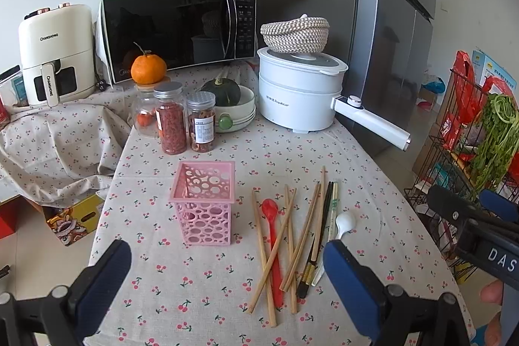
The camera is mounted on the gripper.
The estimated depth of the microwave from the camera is 52.7 cm.
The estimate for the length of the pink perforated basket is 11.9 cm.
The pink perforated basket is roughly 6.8 cm across.
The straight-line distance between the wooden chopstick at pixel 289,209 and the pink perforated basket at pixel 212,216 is 14.6 cm.
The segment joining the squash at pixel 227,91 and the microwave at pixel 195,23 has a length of 23.8 cm.
